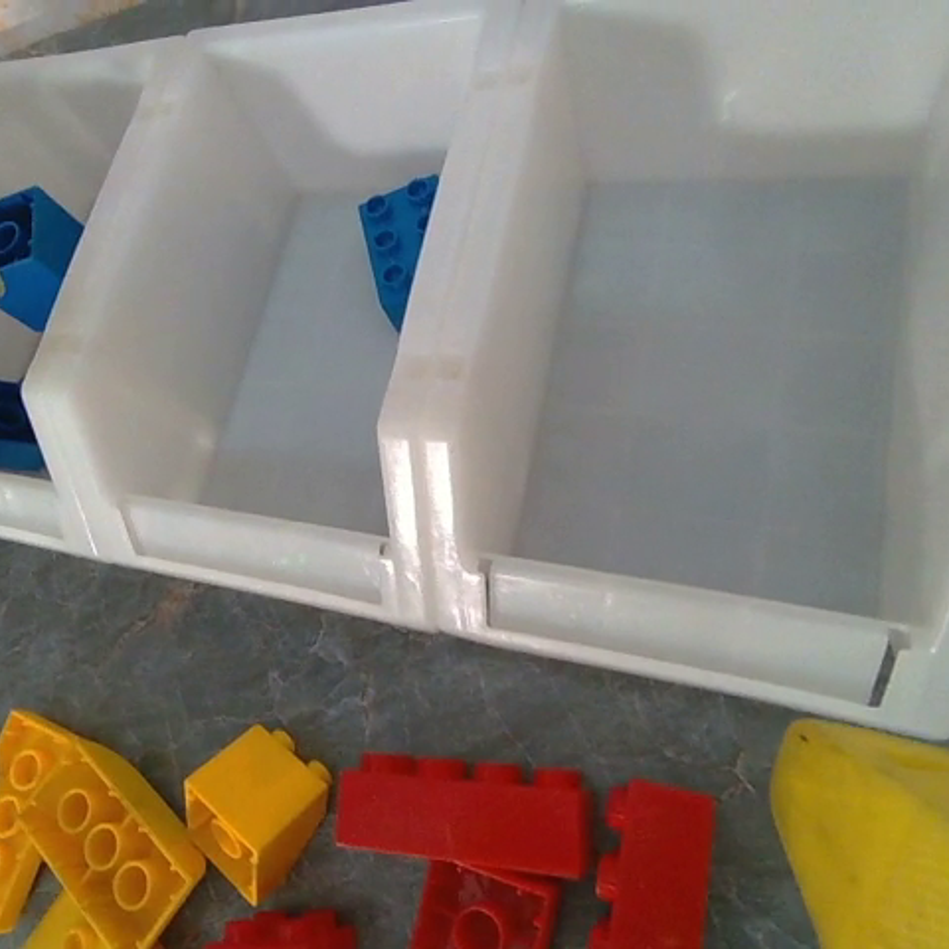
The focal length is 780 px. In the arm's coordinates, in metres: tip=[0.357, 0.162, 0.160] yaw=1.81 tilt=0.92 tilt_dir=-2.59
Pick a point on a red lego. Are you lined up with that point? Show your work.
Red lego: at (655, 880)
Where the gripper would land if lowered straight down: (559, 777)
Gap right in the image ≈ 0.020 m
Gap up in the image ≈ -0.022 m
Image right, in the arm's axes = (cos(yaw), sin(yaw)) = (cos(1.81), sin(1.81)) = (-0.237, 0.972)
Image up, in the arm's axes = (-sin(yaw), cos(yaw)) = (-0.972, -0.237)
Move = gap right * image right + gap up * image up = 0.020 * (-0.237, 0.972) + (-0.022) * (-0.972, -0.237) = (0.017, 0.025) m
Goal = tip + move = (0.357, 0.162) + (0.017, 0.025) = (0.374, 0.187) m
Distance to move = sqrt(0.017^2 + 0.025^2) = 0.030 m
Lined up (within 0.02 m)? 0.030 >= 0.02, so no
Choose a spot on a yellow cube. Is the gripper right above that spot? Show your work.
Yellow cube: at (254, 801)
Where the gripper would land if lowered straight down: (559, 777)
Gap right in the image ≈ -0.088 m
Gap up in the image ≈ -0.005 m
Image right, in the arm's axes = (cos(yaw), sin(yaw)) = (cos(1.81), sin(1.81)) = (-0.237, 0.972)
Image up, in the arm's axes = (-sin(yaw), cos(yaw)) = (-0.972, -0.237)
Move = gap right * image right + gap up * image up = -0.088 * (-0.237, 0.972) + (-0.005) * (-0.972, -0.237) = (0.026, -0.084) m
Goal = tip + move = (0.357, 0.162) + (0.026, -0.084) = (0.383, 0.078) m
Distance to move = sqrt(0.026^2 + (-0.084)^2) = 0.088 m
Lined up (within 0.02 m)? 0.088 >= 0.02, so no
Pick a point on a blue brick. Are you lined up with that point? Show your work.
Blue brick: at (30, 236)
Where the gripper would land if lowered straight down: (559, 777)
Gap right in the image ≈ -0.157 m
Gap up in the image ≈ 0.175 m
Image right, in the arm's axes = (cos(yaw), sin(yaw)) = (cos(1.81), sin(1.81)) = (-0.237, 0.972)
Image up, in the arm's axes = (-sin(yaw), cos(yaw)) = (-0.972, -0.237)
Move = gap right * image right + gap up * image up = -0.157 * (-0.237, 0.972) + 0.175 * (-0.972, -0.237) = (-0.133, -0.194) m
Goal = tip + move = (0.357, 0.162) + (-0.133, -0.194) = (0.224, -0.032) m
Distance to move = sqrt((-0.133)^2 + (-0.194)^2) = 0.235 m
Lined up (within 0.02 m)? 0.235 >= 0.02, so no
